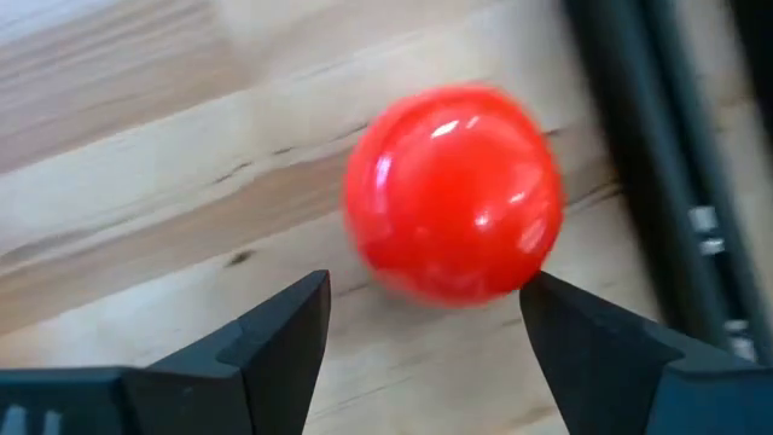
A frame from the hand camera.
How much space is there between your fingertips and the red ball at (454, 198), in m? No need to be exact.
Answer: Around 0.03 metres, I'd say.
